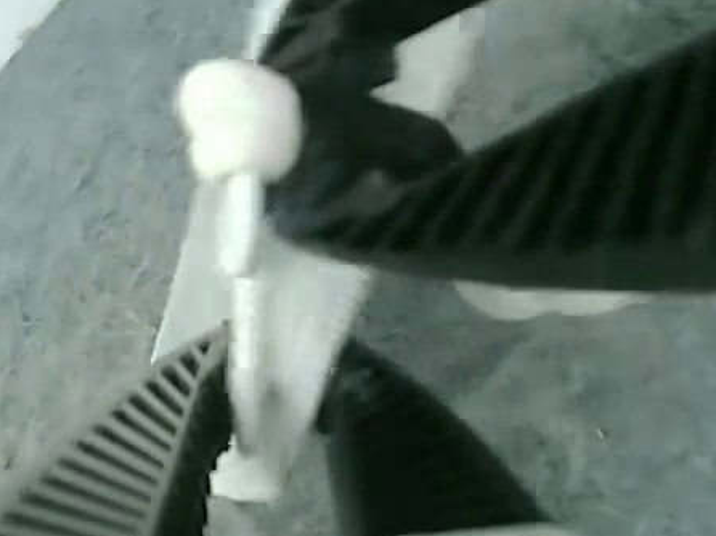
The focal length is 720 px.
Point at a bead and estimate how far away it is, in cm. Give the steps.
Location: (238, 117)
Edge pixels: (237, 171), (239, 59)
Apparent span = √((239 - 237)² + (171 - 59)²) = 112 px
Actual span ≈ 1.3 cm
Distance from the camera = focal length × actual span / apparent span = 720 × 1.3 / 112 = 8.4 cm
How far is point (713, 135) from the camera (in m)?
0.054
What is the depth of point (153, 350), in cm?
29.6
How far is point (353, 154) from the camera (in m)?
0.085
